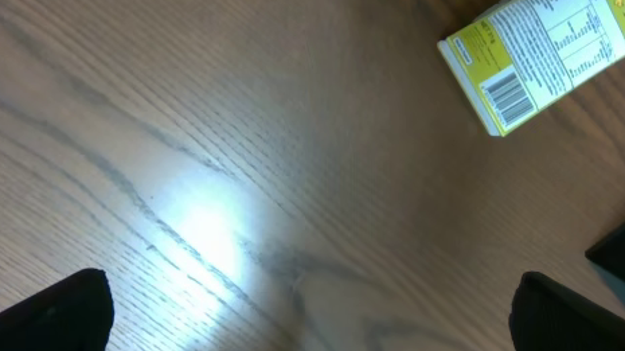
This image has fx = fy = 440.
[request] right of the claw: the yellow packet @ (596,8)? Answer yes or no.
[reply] Yes
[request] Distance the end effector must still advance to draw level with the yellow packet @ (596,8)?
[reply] 22.5 centimeters
